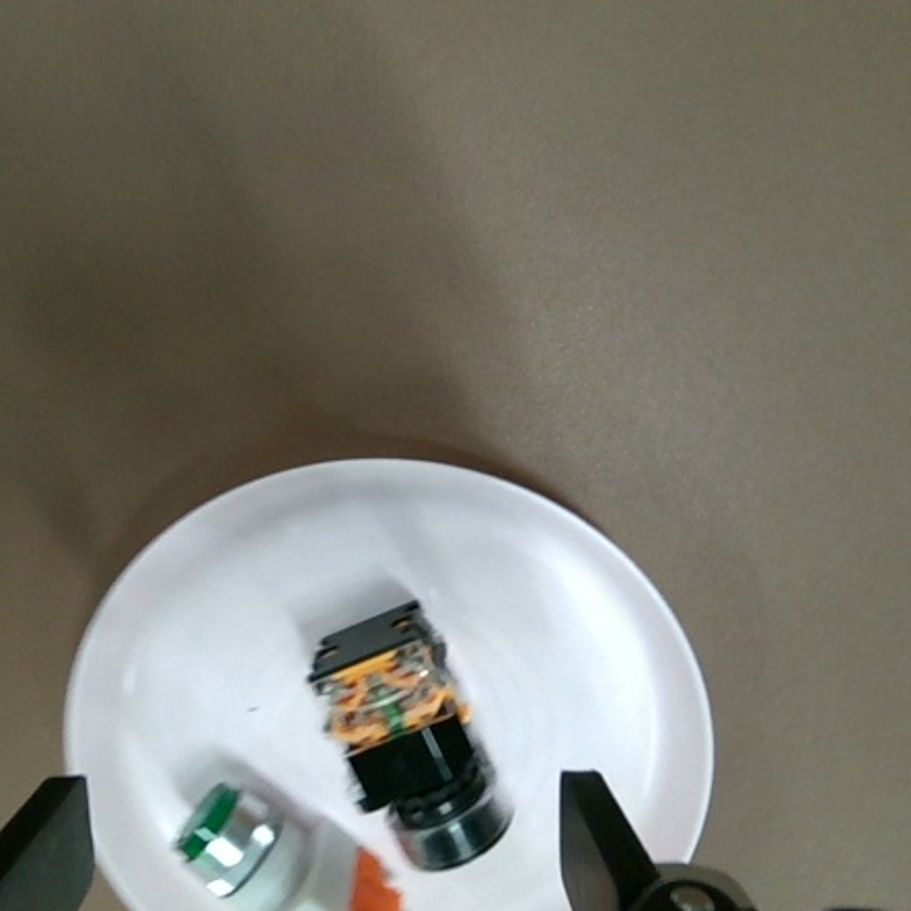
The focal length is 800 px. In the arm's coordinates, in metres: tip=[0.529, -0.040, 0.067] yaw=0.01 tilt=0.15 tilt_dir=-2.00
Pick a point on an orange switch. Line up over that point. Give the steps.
Orange switch: at (404, 724)
Spot straight below the gripper: (344, 684)
Gap right in the image ≈ 0.015 m
Gap up in the image ≈ -0.010 m
Image right, in the arm's axes = (cos(yaw), sin(yaw)) = (cos(0.01), sin(0.01)) = (1.000, 0.010)
Image up, in the arm's axes = (-sin(yaw), cos(yaw)) = (-0.010, 1.000)
Move = gap right × image right + gap up × image up = 0.015 × (1.000, 0.010) + (-0.010) × (-0.010, 1.000) = (0.015, -0.010) m
New position = tip + move = (0.529, -0.040) + (0.015, -0.010) = (0.544, -0.050) m
Distance to move = √(0.015² + (-0.010)²) = 0.018 m
Lined up to begin with (within 0.02 m)? 0.018 < 0.02, so yes
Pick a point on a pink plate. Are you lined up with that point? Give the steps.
Pink plate: at (229, 595)
Spot straight below the gripper: (344, 684)
Gap right in the image ≈ -0.035 m
Gap up in the image ≈ 0.016 m
Image right, in the arm's axes = (cos(yaw), sin(yaw)) = (cos(0.01), sin(0.01)) = (1.000, 0.010)
Image up, in the arm's axes = (-sin(yaw), cos(yaw)) = (-0.010, 1.000)
Move = gap right × image right + gap up × image up = -0.035 × (1.000, 0.010) + 0.016 × (-0.010, 1.000) = (-0.035, 0.016) m
New position = tip + move = (0.529, -0.040) + (-0.035, 0.016) = (0.494, -0.024) m
Distance to move = √((-0.035)² + 0.016²) = 0.038 m
Lined up (within 0.02 m)? 0.038 ≥ 0.02, so no
